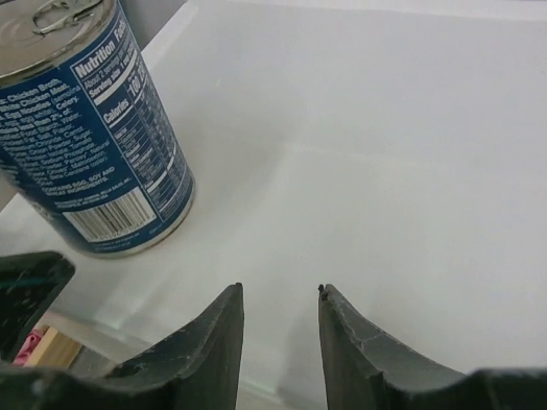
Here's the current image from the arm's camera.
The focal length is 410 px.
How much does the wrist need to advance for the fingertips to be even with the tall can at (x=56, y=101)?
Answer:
5.4 cm forward.
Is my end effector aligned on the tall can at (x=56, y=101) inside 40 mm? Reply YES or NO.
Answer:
NO.
